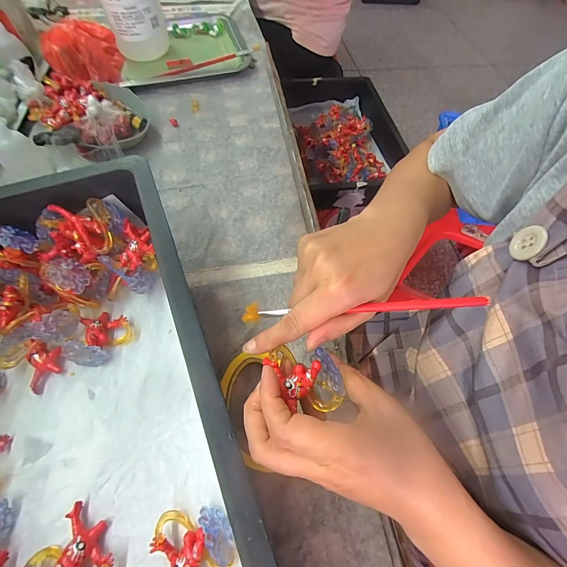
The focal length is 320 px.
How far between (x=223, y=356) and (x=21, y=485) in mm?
180

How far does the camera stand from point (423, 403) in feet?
0.935

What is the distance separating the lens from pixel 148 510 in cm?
24.3

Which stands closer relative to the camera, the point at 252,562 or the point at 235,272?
the point at 252,562

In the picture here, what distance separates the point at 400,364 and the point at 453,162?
0.715 feet

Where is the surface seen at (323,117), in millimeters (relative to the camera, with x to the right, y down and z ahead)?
(114, -470, 907)

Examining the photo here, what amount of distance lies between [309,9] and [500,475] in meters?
1.061

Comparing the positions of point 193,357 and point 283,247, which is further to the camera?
point 283,247

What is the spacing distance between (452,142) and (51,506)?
445 mm

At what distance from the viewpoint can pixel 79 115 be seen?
16.92 inches

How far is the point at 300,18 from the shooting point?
0.863m

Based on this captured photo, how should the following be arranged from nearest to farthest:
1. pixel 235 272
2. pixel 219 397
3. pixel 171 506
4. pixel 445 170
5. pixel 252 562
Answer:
pixel 252 562, pixel 219 397, pixel 171 506, pixel 445 170, pixel 235 272

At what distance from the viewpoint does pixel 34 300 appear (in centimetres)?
31.0

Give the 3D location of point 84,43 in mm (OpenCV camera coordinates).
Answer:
(-290, -350, 467)

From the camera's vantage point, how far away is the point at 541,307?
0.190m

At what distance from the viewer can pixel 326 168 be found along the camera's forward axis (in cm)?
79.8

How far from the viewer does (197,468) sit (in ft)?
0.849

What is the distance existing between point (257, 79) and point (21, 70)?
13.03 inches

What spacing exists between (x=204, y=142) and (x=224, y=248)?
0.194 m

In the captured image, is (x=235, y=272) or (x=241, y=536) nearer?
(x=241, y=536)

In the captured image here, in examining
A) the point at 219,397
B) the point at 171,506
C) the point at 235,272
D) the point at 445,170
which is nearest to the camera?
the point at 219,397

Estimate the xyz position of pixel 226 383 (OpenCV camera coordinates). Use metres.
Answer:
(-0.052, 0.091, 0.291)

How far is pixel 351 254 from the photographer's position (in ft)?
0.706
